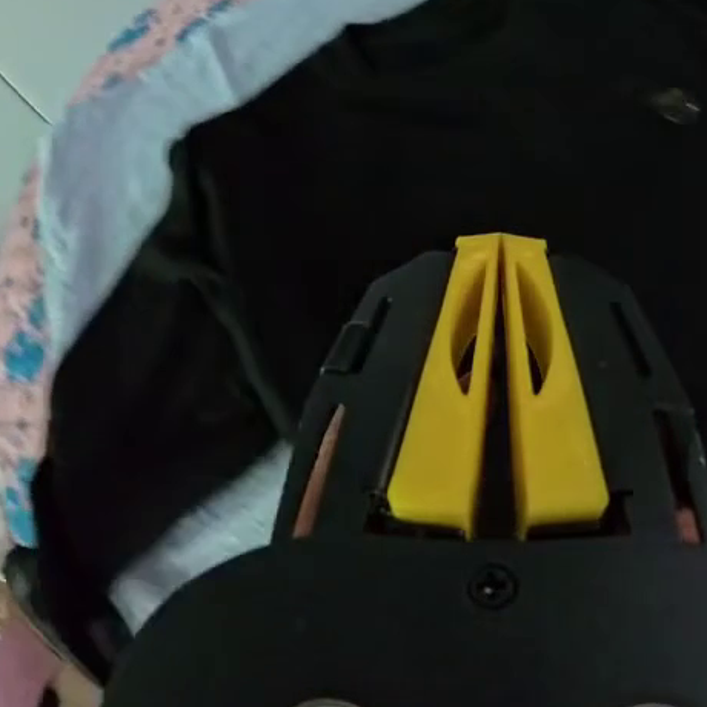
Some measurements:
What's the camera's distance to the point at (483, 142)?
0.296 m
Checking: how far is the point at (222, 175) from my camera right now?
0.354 m
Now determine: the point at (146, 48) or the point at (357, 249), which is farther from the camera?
The point at (146, 48)
